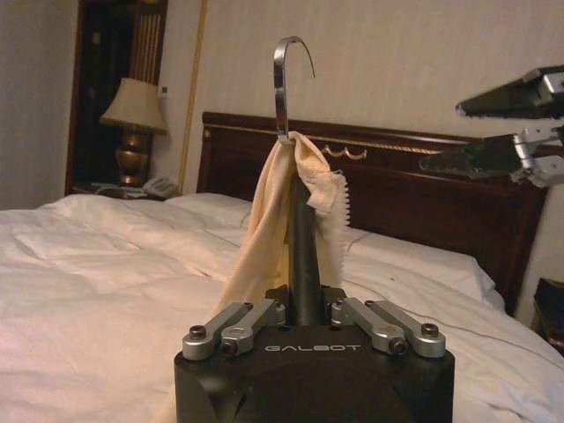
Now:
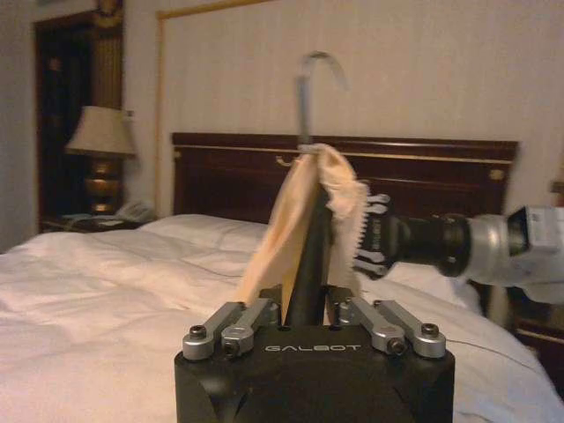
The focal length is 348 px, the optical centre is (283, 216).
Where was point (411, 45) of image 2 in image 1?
[458, 38]
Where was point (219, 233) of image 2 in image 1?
[243, 213]
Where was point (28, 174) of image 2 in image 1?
[61, 143]
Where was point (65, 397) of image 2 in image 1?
[88, 339]
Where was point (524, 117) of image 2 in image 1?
out of view
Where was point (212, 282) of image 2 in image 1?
[236, 254]
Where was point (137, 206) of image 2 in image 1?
[163, 181]
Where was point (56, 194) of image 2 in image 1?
[86, 164]
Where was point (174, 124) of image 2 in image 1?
[206, 103]
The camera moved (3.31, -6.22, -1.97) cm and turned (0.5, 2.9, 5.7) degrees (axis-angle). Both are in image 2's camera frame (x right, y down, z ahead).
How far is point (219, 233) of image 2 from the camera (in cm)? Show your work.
Same point in image 1: (243, 213)
Lens distortion: small
With the camera's turn undone = (243, 213) rotated by (-0.5, -2.9, -5.7) degrees = (225, 221)
Disparity in y = 221 − 233 = -12 px
Pixels from centre = 221 − 216 = 5 px
Depth = (focal length × move down − pixels from centre × move ahead) / disparity = (348 × (-6.22) − 5 × (-1.97)) / (-12) = (-2164.56 − (-9.85)) / (-12) = -2154.71 / (-12) = 179.6 cm
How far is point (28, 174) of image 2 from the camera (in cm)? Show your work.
Same point in image 1: (61, 143)
Lens distortion: small
With the camera's turn undone = (61, 143) rotated by (-0.5, -2.9, -5.7) degrees = (29, 168)
Disparity in y = 168 − 174 = -6 px, too small to triangulate
Depth ≈ 322.2 cm
